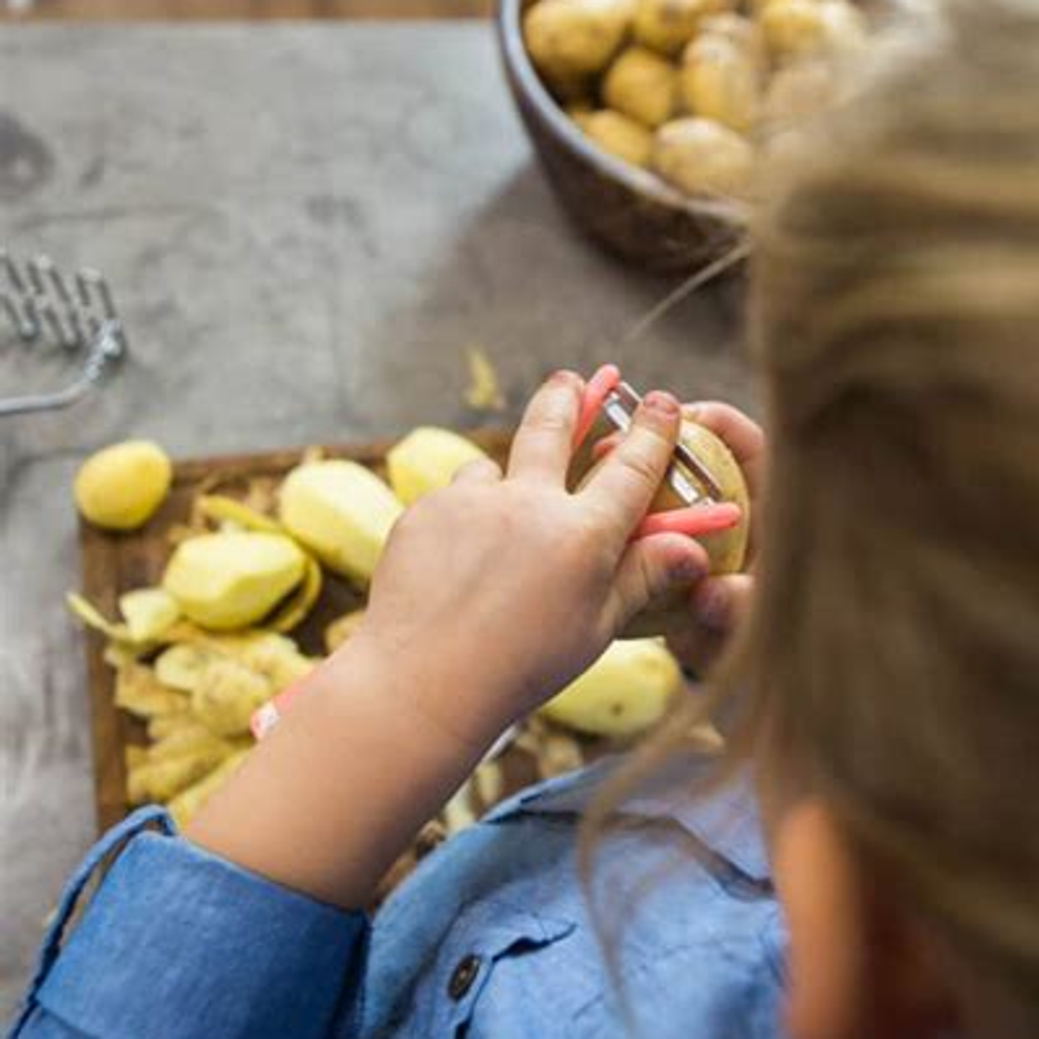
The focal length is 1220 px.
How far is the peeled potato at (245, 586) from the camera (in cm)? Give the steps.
Edges: (163, 577), (305, 577)
Physical span ≈ 7.2 cm
Span in pixels = 305 − 163 = 142 px
Depth = focal length × physical span ÷ span in pixels = 1220 × 7.2 ÷ 142 = 61.9 cm
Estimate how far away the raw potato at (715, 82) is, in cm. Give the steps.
Edges: (725, 33), (725, 126)
Physical span ≈ 5.9 cm
Span in pixels = 126 − 33 = 93 px
Depth = focal length × physical span ÷ span in pixels = 1220 × 5.9 ÷ 93 = 77.4 cm
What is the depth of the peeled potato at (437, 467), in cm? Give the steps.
Edges: (393, 492), (467, 437)
Physical span ≈ 5.0 cm
Span in pixels = √((467 − 393)² + (492 − 437)²) = 92 px
Depth = focal length × physical span ÷ span in pixels = 1220 × 5.0 ÷ 92 = 66.3 cm
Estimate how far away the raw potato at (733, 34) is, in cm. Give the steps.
Edges: (696, 33), (761, 49)
Physical span ≈ 4.3 cm
Span in pixels = √((761 − 696)² + (49 − 33)²) = 67 px
Depth = focal length × physical span ÷ span in pixels = 1220 × 4.3 ÷ 67 = 78.3 cm
